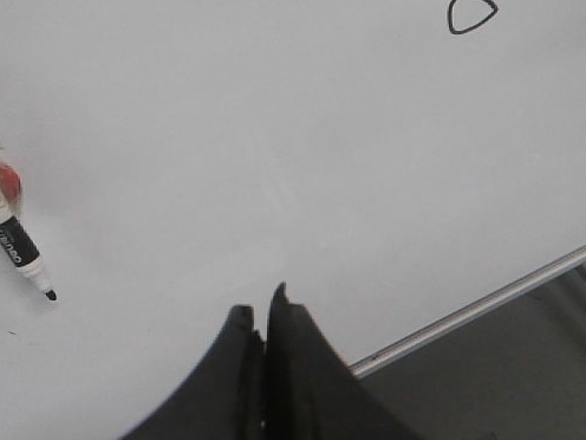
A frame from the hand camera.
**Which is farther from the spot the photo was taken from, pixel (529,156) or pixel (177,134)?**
pixel (529,156)

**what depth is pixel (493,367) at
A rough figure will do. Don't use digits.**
forty-three inches

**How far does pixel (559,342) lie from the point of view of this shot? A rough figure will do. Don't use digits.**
forty-five inches

